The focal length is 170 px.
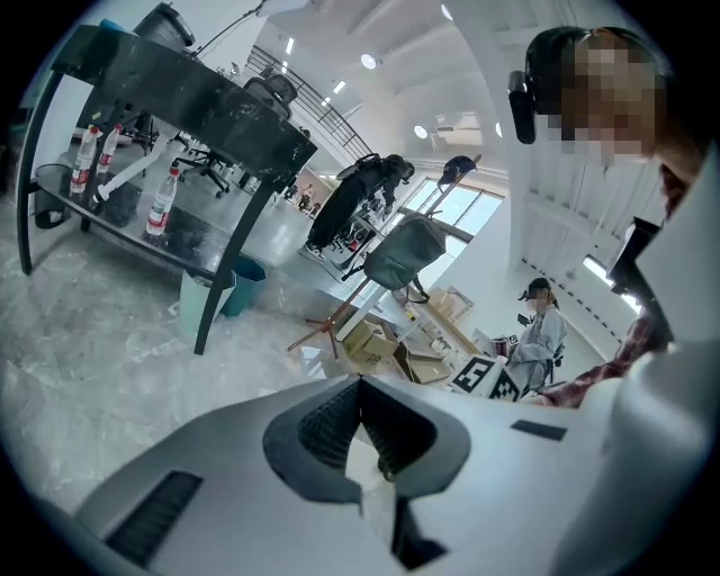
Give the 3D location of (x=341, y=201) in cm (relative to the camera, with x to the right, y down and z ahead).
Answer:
(-18.2, -93.9, 169.6)

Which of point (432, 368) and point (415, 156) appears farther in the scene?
point (415, 156)

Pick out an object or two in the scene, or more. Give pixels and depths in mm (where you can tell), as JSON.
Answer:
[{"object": "teal bin", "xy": [243, 281], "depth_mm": 721}, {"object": "dark table", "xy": [190, 101]}, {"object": "pale bin", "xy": [200, 306], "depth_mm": 524}]

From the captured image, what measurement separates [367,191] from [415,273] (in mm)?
1195

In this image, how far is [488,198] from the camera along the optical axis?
13.474 feet

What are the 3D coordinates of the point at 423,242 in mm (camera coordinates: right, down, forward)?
(315, -230, 781)

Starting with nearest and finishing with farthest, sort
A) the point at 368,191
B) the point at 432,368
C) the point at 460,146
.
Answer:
the point at 368,191 → the point at 432,368 → the point at 460,146

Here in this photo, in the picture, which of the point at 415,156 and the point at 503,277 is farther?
the point at 415,156

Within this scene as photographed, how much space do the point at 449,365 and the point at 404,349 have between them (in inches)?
72.87

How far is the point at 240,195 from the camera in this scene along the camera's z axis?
5.884ft

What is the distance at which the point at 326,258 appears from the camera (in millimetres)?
2337

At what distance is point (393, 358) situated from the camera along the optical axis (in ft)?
6.61

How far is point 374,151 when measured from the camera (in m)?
5.46

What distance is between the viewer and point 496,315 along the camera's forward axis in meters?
2.98

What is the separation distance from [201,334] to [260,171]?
59.6 centimetres

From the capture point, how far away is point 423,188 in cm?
576.8

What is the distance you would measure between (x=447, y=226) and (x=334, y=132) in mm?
5141

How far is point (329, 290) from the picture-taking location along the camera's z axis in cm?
136.0
